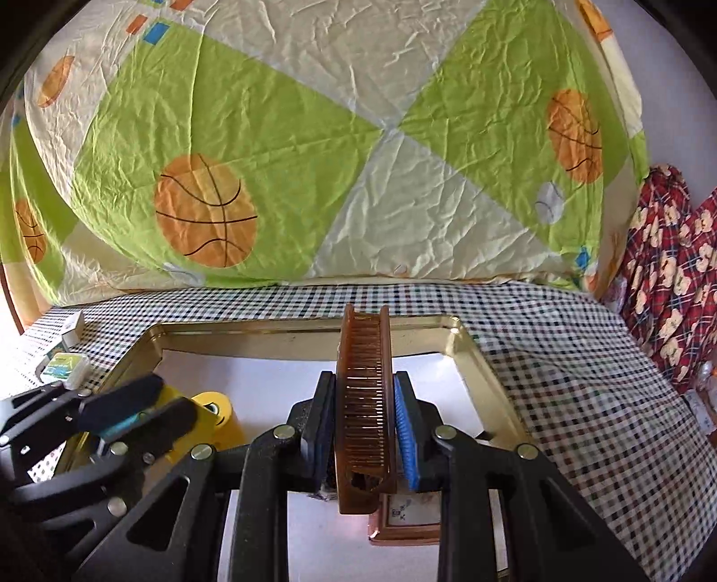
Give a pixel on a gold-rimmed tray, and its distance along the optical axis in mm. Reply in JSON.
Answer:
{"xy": [287, 332], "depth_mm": 226}

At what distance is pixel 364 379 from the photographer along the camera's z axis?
0.370 ft

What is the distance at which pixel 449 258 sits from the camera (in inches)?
13.88

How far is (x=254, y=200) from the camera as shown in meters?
0.297

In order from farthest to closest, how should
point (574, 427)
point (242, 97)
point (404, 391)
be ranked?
point (242, 97), point (574, 427), point (404, 391)

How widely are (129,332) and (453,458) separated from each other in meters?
0.411

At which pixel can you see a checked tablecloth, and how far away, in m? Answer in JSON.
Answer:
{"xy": [560, 358], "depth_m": 0.238}

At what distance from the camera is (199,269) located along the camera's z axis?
33.9cm

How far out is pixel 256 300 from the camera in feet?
1.166

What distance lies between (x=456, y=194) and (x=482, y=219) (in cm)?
5.1

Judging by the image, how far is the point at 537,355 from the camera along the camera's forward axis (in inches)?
9.60

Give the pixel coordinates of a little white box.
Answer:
(72,325)

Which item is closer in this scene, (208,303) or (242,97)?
(242,97)

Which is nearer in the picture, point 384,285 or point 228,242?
point 228,242

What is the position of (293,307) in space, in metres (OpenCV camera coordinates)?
(-0.085, 0.000, 0.337)

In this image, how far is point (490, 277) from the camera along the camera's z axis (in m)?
0.373

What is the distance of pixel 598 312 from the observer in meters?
0.291

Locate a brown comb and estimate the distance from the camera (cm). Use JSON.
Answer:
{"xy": [364, 403], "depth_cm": 10.5}

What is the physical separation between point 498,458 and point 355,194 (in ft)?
0.997

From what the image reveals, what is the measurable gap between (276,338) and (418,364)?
4.89 inches

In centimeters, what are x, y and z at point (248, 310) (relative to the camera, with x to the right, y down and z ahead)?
(-14.3, 0.2, 33.2)
